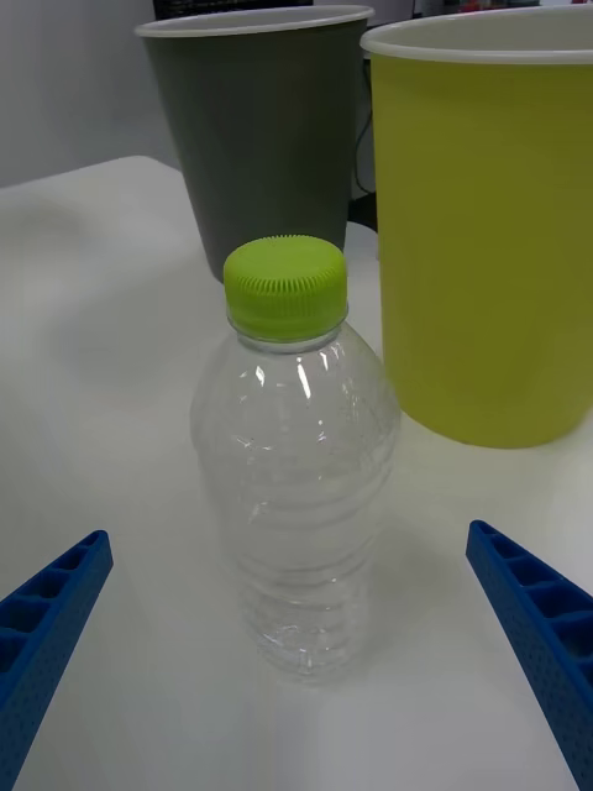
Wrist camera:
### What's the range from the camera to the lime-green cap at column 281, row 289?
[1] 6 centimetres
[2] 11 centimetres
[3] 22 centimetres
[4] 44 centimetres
2

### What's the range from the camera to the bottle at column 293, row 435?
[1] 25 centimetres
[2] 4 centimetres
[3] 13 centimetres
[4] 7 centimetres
3

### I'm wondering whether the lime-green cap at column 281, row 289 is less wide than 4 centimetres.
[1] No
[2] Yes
2

